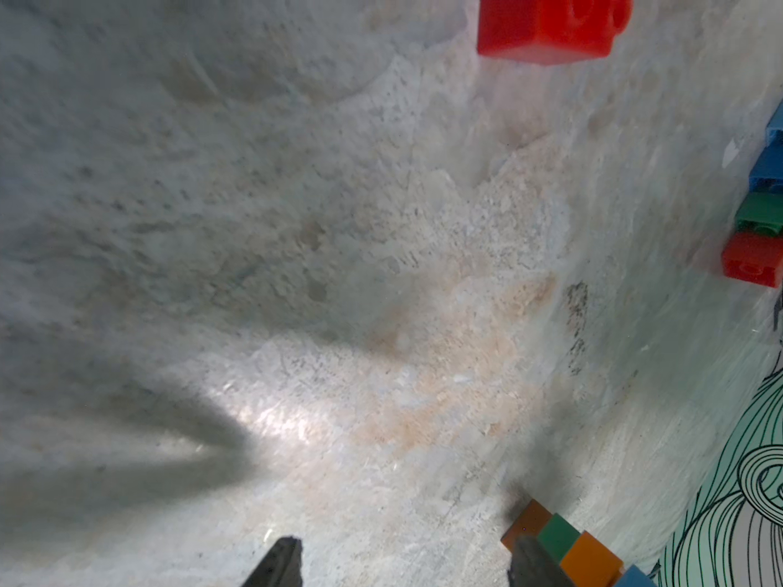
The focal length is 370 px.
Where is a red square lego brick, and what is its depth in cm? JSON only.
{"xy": [529, 31], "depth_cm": 8.6}
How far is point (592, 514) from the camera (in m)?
0.314
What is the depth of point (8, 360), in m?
0.067
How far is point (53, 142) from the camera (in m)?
0.060
